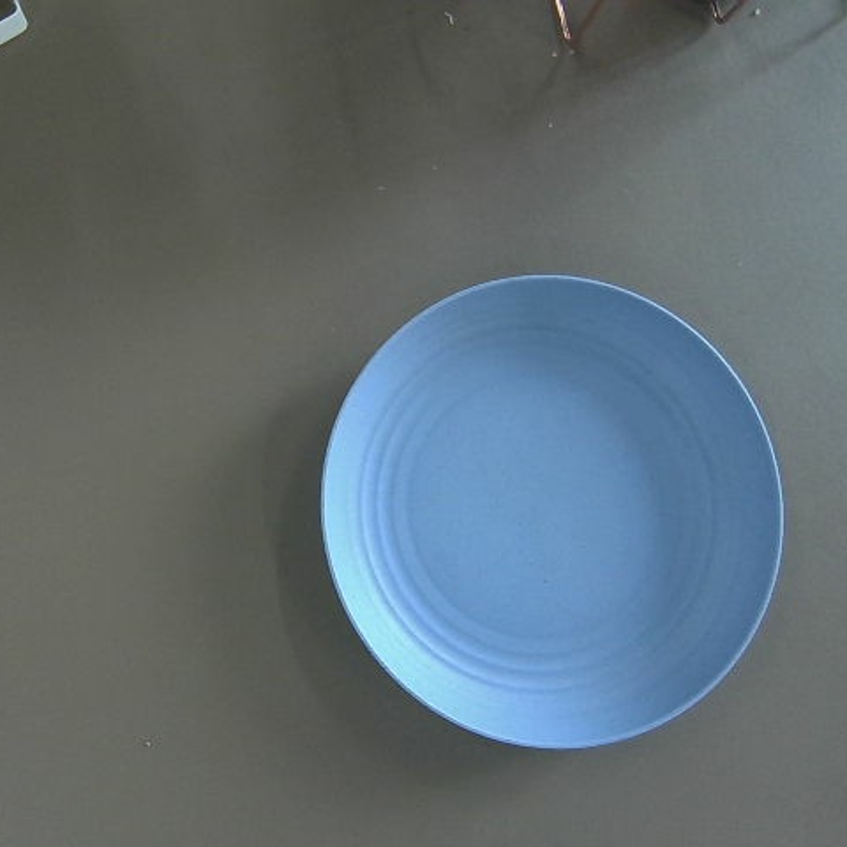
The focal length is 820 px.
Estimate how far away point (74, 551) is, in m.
0.401
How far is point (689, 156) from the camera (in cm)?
44.6
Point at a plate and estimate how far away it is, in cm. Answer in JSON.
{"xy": [554, 507], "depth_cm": 41.6}
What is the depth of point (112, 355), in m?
0.414
